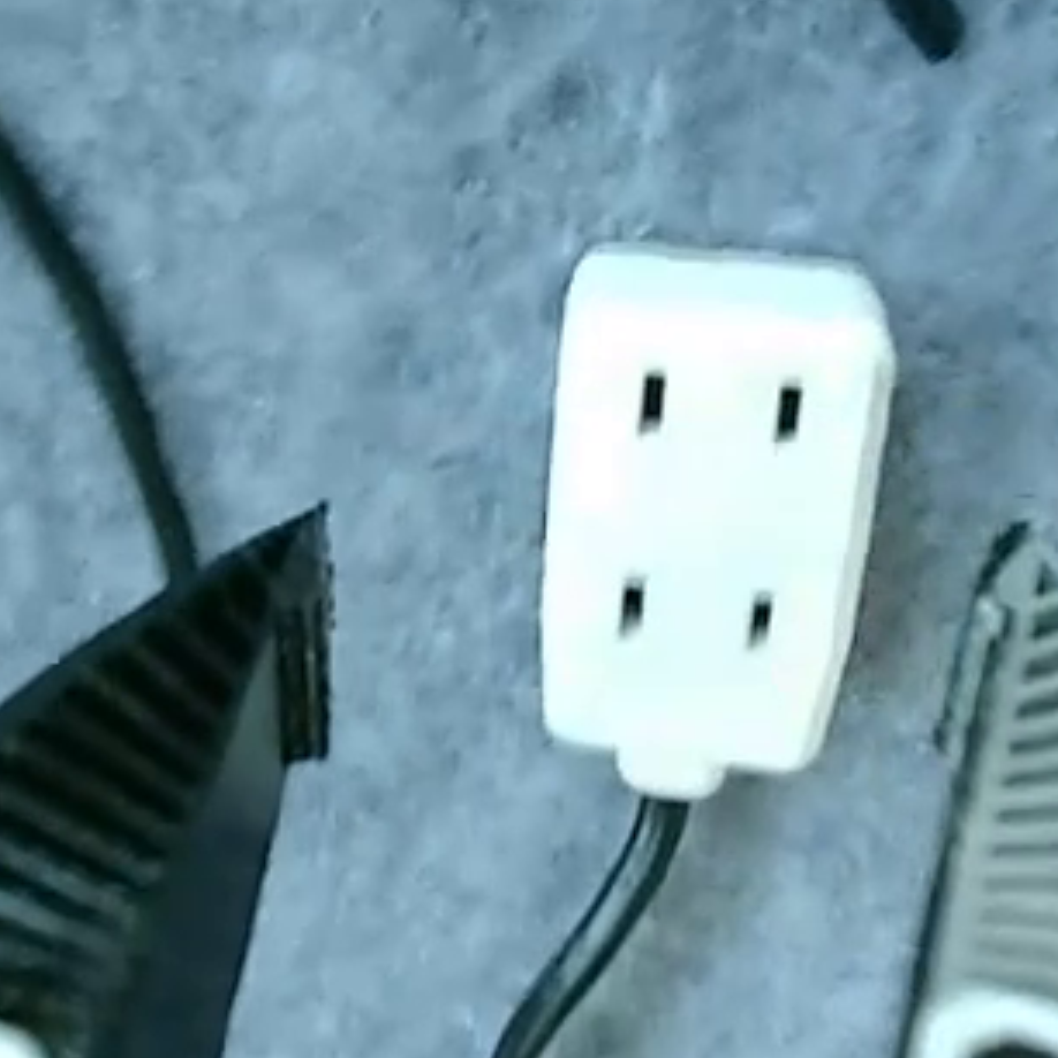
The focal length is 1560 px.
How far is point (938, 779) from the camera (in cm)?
16.9
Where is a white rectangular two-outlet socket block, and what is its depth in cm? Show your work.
Location: (720, 503)
Edges: (682, 800), (737, 253)
Size in pixels = √((737 - 682)² + (800 - 253)²) = 550 px
True size ≈ 5.8 cm
Distance from the camera = focal length · true size / size in pixels = 1560 · 5.8 / 550 = 16.5 cm
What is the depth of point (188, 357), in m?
0.17
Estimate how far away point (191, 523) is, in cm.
17.4
